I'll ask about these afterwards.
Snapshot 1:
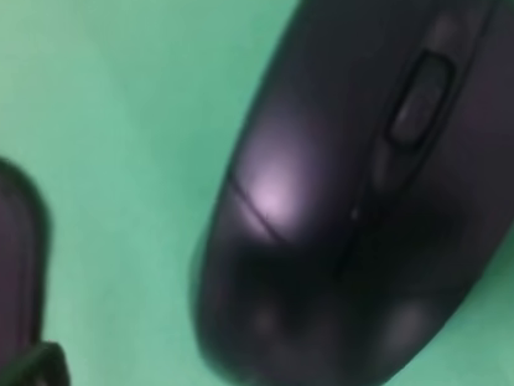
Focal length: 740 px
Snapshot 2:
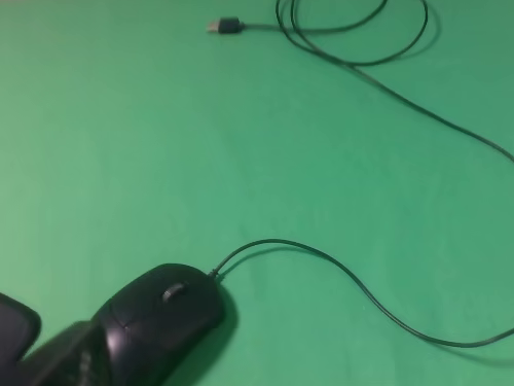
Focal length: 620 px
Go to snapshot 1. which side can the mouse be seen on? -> right
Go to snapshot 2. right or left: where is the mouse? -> left
